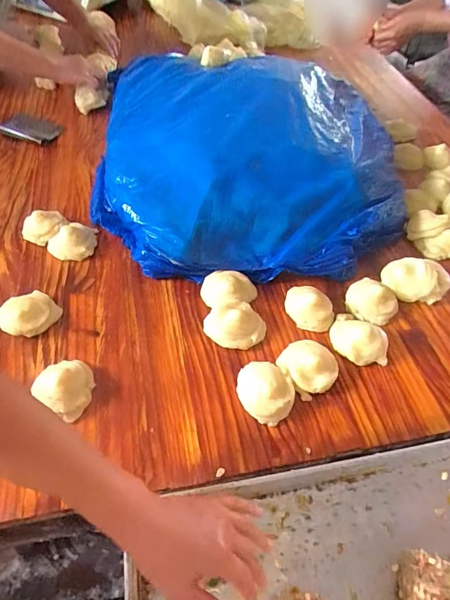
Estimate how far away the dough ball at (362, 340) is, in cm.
60.4
